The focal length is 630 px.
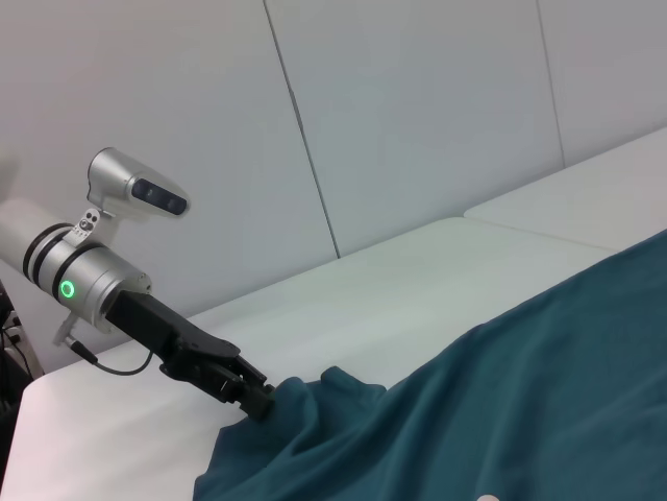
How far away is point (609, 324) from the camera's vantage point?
486 millimetres

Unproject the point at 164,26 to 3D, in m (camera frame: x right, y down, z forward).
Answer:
(-0.203, -0.263, 0.739)

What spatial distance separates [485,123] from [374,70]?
7.25 inches

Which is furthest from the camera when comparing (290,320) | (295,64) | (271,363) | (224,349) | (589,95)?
(589,95)

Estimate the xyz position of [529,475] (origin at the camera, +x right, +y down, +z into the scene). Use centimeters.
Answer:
(10.6, 12.3, 35.3)

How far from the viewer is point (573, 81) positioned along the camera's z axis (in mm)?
935

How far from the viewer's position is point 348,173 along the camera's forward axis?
33.57 inches

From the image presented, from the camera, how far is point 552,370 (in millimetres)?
445

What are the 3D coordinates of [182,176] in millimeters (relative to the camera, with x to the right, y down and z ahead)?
(-193, -94, 784)

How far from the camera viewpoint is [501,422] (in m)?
0.393

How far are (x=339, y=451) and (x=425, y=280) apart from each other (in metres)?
0.310

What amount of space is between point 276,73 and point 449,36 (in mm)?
245

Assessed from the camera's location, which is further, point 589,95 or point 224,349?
point 589,95

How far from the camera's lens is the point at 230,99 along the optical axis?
2.568 feet

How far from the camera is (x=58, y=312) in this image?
30.36 inches

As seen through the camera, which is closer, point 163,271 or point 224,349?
point 224,349

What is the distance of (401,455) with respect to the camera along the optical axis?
39.3 cm

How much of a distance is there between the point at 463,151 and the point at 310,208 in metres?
0.238

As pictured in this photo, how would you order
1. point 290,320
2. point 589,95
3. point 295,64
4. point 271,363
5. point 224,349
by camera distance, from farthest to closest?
point 589,95 > point 295,64 > point 290,320 > point 271,363 > point 224,349

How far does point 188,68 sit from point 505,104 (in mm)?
445

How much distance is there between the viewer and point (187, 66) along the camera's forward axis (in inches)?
29.82

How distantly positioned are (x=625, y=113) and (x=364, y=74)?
432 millimetres

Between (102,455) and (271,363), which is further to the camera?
(271,363)
